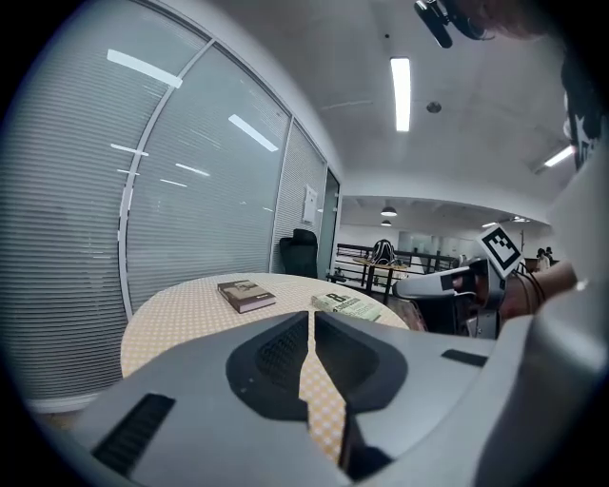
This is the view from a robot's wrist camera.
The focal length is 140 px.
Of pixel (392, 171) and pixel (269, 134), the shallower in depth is pixel (269, 134).
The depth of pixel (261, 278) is 86.7 cm.
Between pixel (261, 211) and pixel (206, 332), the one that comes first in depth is pixel (206, 332).
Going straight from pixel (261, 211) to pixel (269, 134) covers 72.9 cm.
